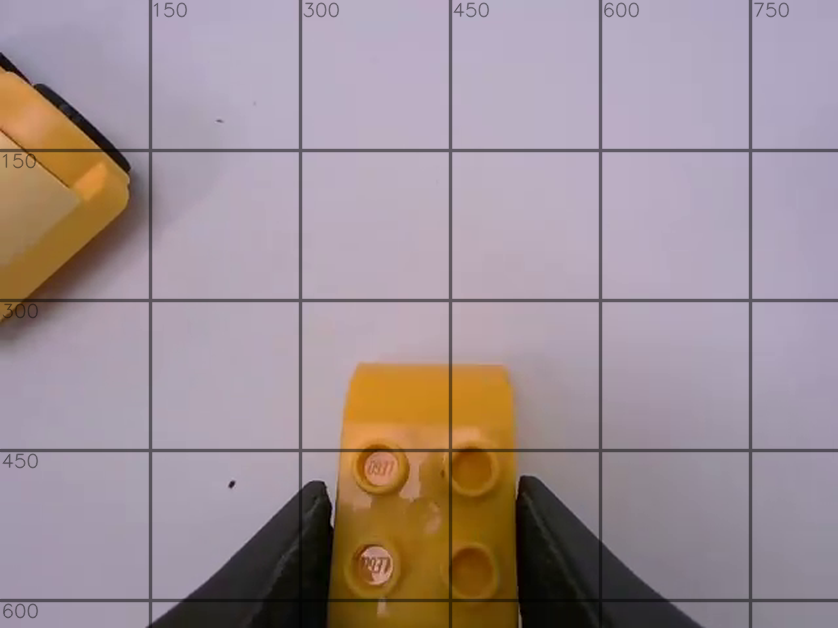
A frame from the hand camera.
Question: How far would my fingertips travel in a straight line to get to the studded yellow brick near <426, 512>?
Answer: I estimate 0.009 meters.

